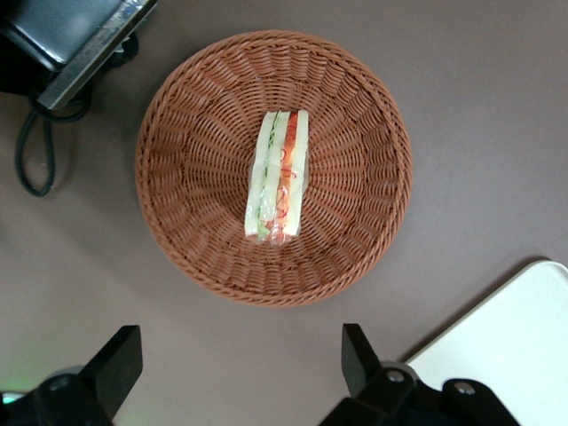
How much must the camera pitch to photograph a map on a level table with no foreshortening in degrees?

13°

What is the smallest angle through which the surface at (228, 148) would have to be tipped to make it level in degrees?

4°

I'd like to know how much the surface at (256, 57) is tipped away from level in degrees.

55°

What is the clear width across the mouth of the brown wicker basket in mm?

274 mm

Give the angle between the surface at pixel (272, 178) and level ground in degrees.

47°

